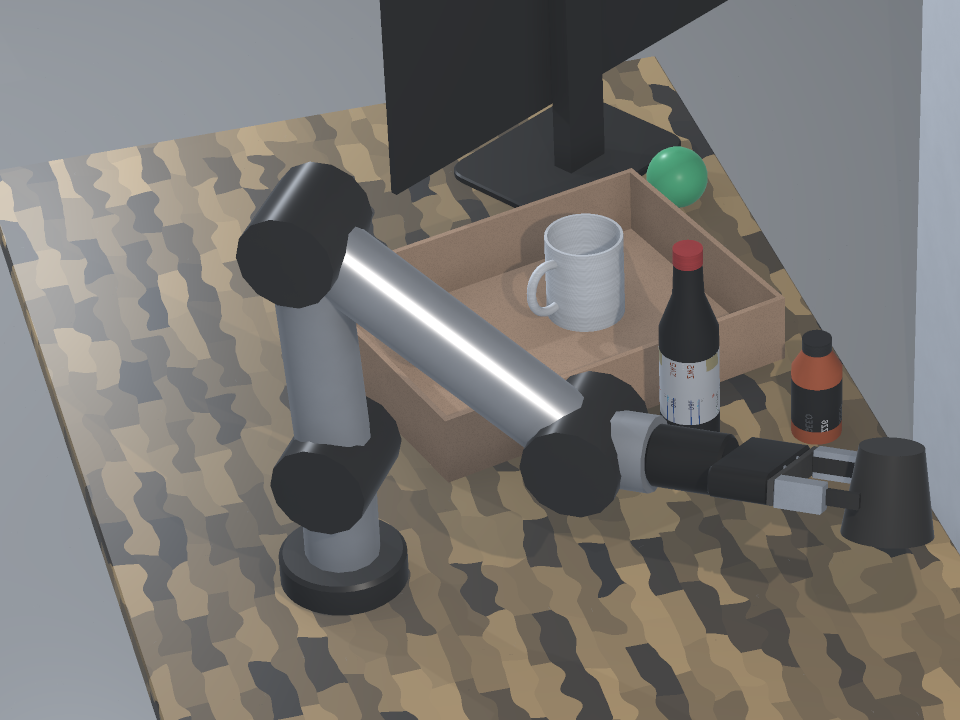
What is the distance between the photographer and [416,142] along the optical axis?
4481mm

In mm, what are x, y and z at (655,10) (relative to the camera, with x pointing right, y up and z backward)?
(196, 390, -4707)

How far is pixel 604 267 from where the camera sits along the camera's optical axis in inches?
172.30

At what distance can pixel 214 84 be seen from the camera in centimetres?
621.6

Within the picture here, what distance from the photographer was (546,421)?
388.2 cm

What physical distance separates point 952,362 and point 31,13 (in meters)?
1.89

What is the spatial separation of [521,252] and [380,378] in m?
0.30

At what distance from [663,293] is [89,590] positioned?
3.517 feet

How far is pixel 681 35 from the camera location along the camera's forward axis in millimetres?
6279

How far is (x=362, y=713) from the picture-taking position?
3.92 metres

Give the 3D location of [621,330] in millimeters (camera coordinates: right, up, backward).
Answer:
(148, 31, -4415)

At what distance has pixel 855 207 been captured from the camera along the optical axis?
19.262 ft

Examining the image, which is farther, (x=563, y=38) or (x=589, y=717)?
(x=563, y=38)

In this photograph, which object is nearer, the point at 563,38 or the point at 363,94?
the point at 563,38

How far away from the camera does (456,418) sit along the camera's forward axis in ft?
13.70

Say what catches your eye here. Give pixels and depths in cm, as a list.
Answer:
- cup [890,495]: 377.5 cm

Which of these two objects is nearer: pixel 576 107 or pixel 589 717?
pixel 589 717

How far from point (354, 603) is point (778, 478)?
1.547 ft
